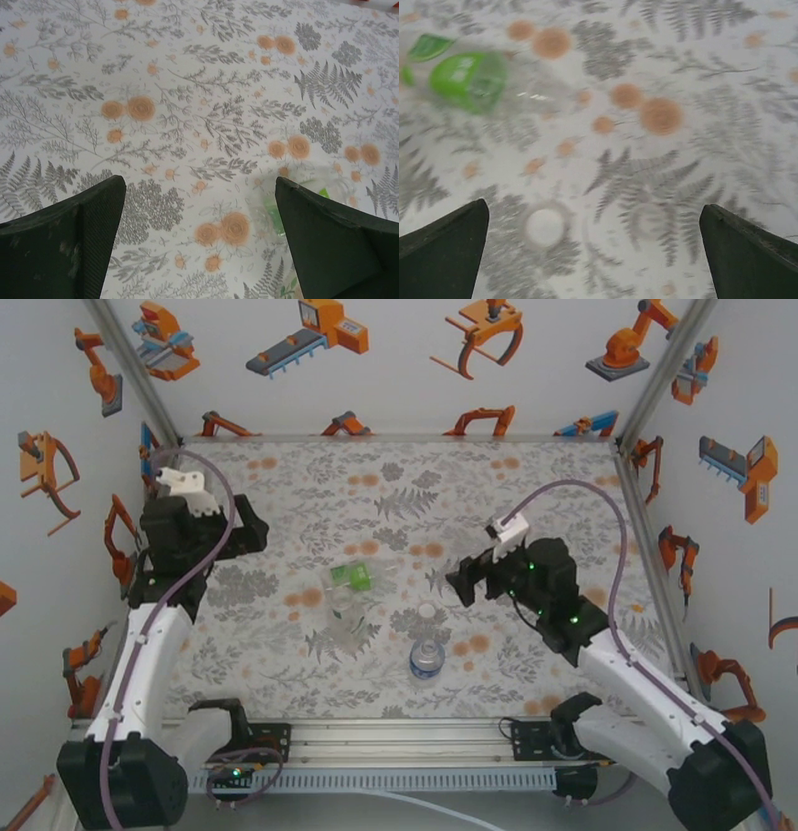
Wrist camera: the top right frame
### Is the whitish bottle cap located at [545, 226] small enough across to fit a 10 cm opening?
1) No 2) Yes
2

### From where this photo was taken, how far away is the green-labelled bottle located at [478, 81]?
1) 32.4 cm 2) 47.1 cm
1

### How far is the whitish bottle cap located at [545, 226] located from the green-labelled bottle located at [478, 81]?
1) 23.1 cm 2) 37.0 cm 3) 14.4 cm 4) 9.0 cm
3

